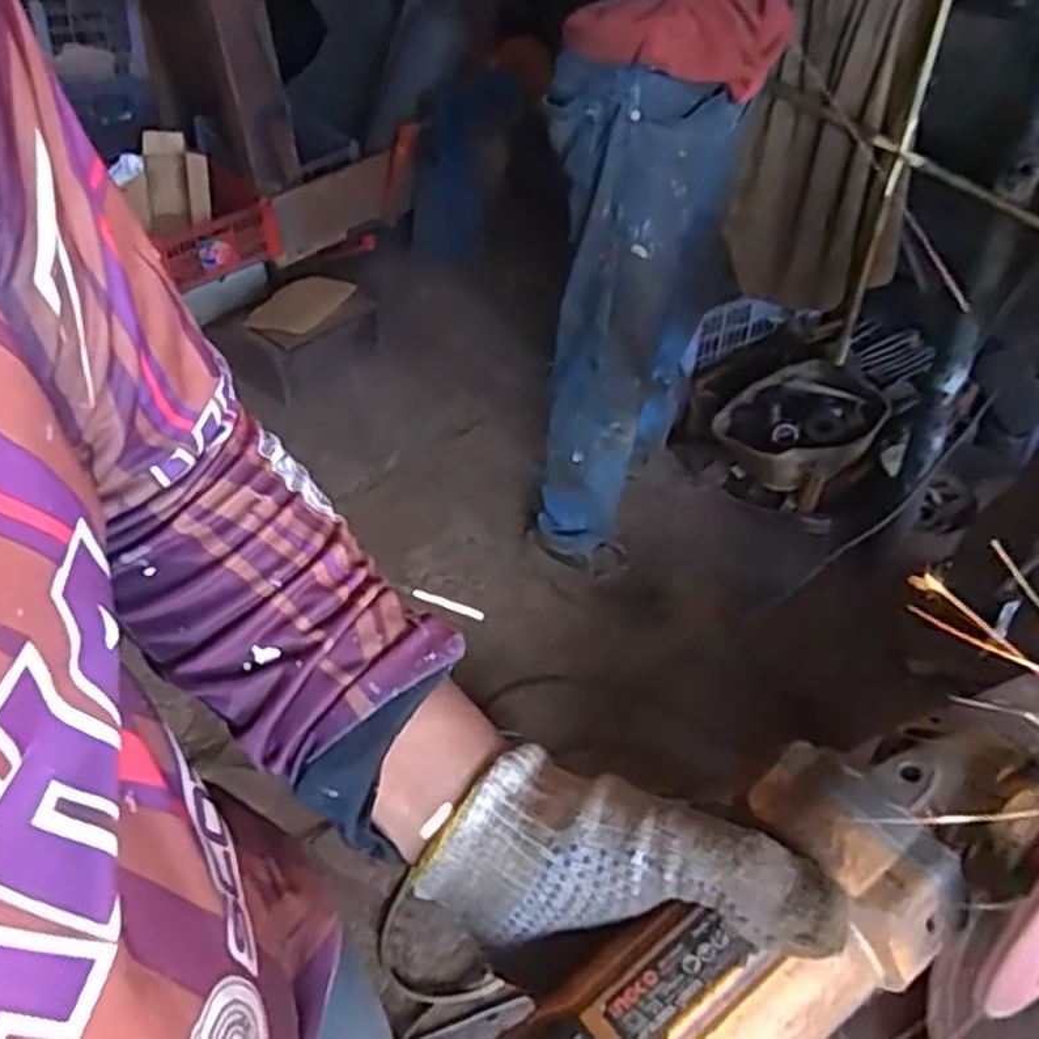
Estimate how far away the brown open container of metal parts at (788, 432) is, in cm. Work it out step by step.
Edges: (748, 473), (857, 371)
True span ≈ 28.3 cm
Span in the image = √((857 - 748)² + (473 - 371)²) = 149 px
Focal length ≈ 910 px
Distance = focal length × true span / span in the image = 910 × 28.3 / 149 = 172.8 cm
